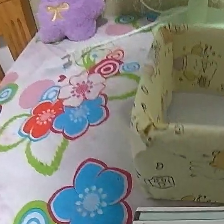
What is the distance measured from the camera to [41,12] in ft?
1.536

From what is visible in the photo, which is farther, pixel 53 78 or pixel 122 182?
pixel 53 78

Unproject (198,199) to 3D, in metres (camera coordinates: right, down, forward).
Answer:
(0.074, 0.076, 0.203)

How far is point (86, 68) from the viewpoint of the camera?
0.405 metres

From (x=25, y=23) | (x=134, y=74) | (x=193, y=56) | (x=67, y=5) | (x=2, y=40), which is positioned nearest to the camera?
(x=193, y=56)

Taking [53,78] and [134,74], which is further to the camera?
[53,78]

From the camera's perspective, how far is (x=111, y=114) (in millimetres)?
316

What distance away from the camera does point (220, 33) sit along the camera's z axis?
0.803ft

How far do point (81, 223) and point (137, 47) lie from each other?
0.998 feet

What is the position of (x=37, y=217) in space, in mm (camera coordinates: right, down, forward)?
(-80, 98, 235)

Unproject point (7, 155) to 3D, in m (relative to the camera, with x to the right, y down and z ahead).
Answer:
(-0.136, 0.046, 0.306)

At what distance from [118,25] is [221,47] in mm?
298

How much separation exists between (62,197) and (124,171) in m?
0.069

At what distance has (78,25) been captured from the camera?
467mm

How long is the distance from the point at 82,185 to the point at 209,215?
0.579 ft

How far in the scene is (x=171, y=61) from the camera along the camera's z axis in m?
0.277

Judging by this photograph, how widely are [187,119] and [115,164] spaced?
9.3cm

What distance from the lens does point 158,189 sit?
201 mm

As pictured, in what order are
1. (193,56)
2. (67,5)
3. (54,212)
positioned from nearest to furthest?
(54,212) < (193,56) < (67,5)

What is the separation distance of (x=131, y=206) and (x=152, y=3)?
44.9 cm

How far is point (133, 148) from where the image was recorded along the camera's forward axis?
0.568 ft

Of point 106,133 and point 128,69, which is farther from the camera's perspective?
point 128,69

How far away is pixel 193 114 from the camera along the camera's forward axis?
279 mm
